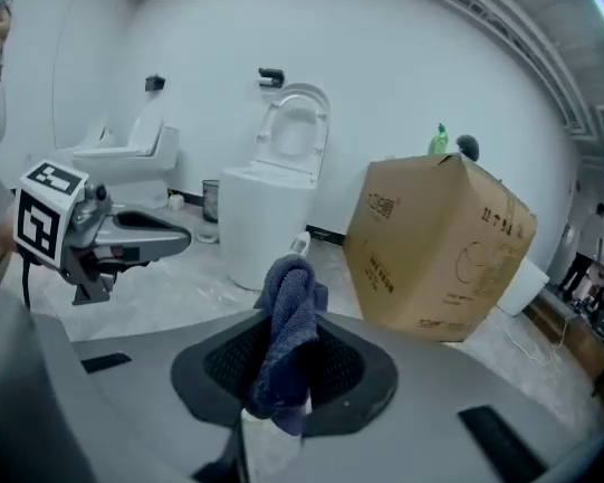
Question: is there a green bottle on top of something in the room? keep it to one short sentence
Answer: yes, there's a green bottle up on top.

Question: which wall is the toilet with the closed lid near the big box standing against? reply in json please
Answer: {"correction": "the toilet near the big box has its lid up, not closed", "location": "against the white wall"}

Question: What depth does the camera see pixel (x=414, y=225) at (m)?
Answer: 0.49 m

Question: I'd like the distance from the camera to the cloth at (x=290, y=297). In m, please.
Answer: 0.09 m

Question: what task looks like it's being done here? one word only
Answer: cleaning

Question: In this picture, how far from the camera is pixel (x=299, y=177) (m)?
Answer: 0.80 m

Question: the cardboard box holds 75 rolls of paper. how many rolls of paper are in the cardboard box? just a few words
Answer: 75 rolls of paper

